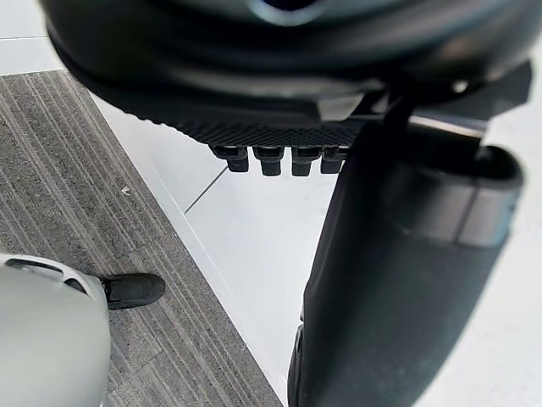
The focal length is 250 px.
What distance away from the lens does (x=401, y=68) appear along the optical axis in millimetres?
42

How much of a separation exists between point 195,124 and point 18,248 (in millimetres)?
605

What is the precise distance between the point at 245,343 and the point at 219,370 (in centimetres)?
8.2

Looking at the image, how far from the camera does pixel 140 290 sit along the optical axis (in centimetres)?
52.4

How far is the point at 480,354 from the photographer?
0.231 metres

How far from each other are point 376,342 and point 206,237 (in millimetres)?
501

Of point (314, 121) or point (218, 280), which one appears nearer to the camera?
point (314, 121)

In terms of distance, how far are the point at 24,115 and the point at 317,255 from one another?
2.382ft

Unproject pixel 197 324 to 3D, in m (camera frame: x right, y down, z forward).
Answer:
(-0.198, 0.253, 0.595)

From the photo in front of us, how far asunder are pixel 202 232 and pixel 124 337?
0.263m

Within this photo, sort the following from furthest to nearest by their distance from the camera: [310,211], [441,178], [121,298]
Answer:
[121,298], [310,211], [441,178]

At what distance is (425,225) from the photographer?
0.039 metres

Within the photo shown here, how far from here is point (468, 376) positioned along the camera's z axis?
24.8 centimetres

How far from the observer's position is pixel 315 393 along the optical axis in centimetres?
5.9

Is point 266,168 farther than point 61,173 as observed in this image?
No

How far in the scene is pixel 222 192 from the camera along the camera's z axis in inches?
15.84

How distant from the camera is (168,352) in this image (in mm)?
547

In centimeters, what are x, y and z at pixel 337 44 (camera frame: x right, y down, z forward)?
(0.9, -2.7, 3.9)

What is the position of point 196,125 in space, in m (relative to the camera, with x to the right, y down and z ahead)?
(-0.021, -0.022, 0.062)

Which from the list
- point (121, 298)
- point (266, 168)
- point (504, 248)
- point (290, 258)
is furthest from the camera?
point (121, 298)

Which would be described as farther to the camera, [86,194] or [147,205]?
[147,205]

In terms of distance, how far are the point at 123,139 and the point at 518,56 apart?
26.79 inches

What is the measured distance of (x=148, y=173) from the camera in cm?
56.4
